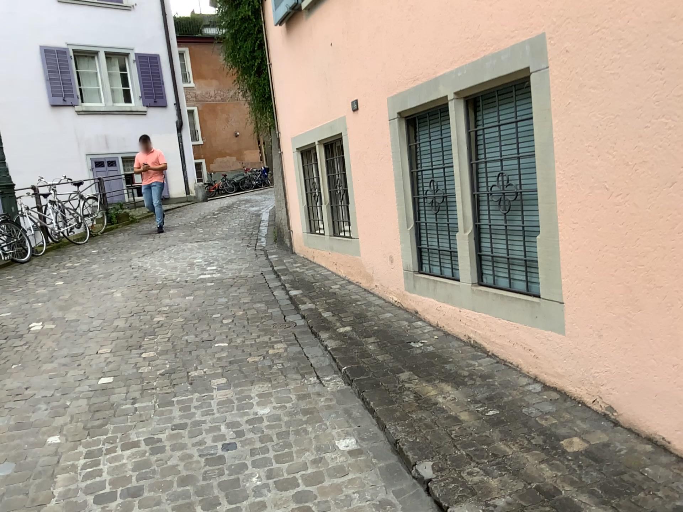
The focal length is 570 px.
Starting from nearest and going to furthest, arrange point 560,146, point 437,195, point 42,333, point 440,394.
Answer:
point 560,146 → point 440,394 → point 437,195 → point 42,333

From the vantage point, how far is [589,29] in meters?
2.29

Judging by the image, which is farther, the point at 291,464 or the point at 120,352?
the point at 120,352

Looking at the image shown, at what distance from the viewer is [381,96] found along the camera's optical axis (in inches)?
160

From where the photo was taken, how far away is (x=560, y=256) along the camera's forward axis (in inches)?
104

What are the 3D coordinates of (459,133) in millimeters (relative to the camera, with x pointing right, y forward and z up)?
(713, 3281, 712)

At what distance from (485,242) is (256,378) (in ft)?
5.09

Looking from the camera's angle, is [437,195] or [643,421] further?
[437,195]

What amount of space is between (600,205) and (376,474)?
4.78 ft

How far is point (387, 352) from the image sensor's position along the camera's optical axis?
134 inches

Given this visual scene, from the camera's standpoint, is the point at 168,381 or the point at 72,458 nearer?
the point at 72,458

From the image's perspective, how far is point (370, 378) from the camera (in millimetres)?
3074

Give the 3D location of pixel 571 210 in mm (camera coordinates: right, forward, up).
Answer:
(1051, 2531, 204)

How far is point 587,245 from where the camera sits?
2.48 m

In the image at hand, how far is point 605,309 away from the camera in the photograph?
96.2 inches

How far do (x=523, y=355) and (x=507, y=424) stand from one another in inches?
24.7

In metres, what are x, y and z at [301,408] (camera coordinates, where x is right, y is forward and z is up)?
(-0.18, 2.92, -0.78)

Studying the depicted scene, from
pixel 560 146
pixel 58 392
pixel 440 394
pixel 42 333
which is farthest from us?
pixel 42 333

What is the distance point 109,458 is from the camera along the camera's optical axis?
256 centimetres

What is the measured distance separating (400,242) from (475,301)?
0.90 m

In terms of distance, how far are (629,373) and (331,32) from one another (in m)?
3.61

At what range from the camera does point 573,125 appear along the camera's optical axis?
243cm

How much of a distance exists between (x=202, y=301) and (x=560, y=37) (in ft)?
11.7
